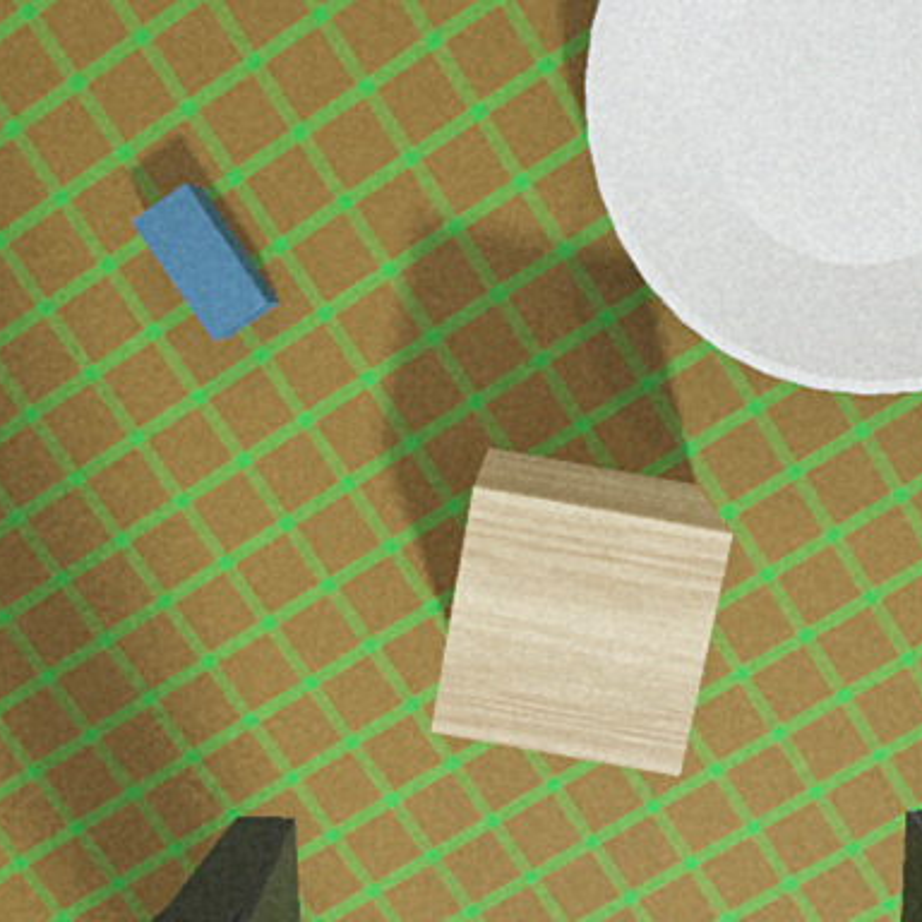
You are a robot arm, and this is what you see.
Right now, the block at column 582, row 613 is 10 cm from the gripper tips.
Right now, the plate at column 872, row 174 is 20 cm from the gripper tips.
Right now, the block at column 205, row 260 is 19 cm from the gripper tips.
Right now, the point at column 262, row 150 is 21 cm from the gripper tips.
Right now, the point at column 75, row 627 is 22 cm from the gripper tips.
